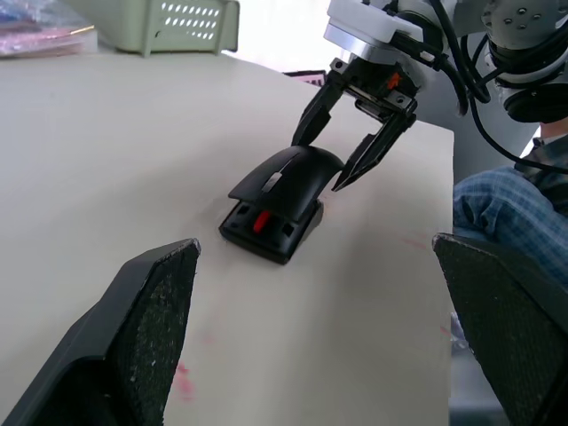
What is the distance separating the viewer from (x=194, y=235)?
0.24m

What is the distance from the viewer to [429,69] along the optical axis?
23.9cm

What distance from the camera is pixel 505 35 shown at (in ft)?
0.90

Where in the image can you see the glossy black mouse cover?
[293, 171]

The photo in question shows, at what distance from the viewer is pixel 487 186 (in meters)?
0.78

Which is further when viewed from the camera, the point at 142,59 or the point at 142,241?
the point at 142,59

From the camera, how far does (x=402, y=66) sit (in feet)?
0.78

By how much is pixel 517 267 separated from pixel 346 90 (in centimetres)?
24.1

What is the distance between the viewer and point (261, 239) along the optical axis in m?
0.24

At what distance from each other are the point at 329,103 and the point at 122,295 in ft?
0.85

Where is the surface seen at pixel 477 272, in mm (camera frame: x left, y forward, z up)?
(-45, 82, -13)

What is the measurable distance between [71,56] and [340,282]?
54.5cm

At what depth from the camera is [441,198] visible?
0.40 m

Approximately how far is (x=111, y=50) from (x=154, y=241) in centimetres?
52.0

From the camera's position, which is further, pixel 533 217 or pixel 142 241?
pixel 533 217

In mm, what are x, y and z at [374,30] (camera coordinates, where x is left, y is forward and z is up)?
(-52, 198, 106)

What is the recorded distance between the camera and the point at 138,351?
0.06 metres

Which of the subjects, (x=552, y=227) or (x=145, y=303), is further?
(x=552, y=227)
